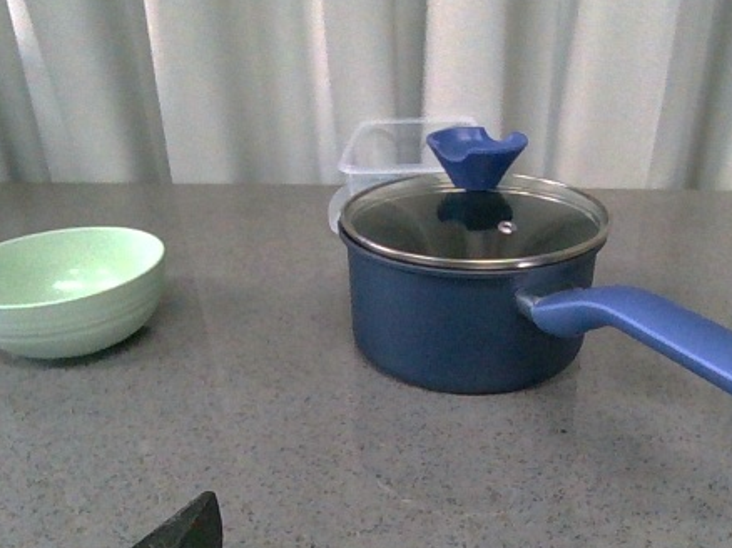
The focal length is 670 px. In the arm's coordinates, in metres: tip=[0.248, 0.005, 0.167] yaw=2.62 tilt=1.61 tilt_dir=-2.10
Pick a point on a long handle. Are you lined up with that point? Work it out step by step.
Long handle: at (694, 353)
Spot straight below the gripper: below the image
Gap right in the image ≈ 0.096 m
Gap up in the image ≈ 0.153 m
Image right, in the arm's axes = (cos(yaw), sin(yaw)) = (cos(2.62), sin(2.62)) = (-0.867, 0.498)
Image up, in the arm's axes = (-sin(yaw), cos(yaw)) = (-0.498, -0.867)
Move = gap right × image right + gap up × image up = 0.096 × (-0.867, 0.498) + 0.153 × (-0.498, -0.867) = (-0.159, -0.085) m
Target = tip + move = (0.248, 0.005) + (-0.159, -0.085) = (0.089, -0.080) m
Length of the move = √((-0.159)² + (-0.085)²) = 0.180 m
Lined up (within 0.02 m)? 0.180 ≥ 0.02, so no
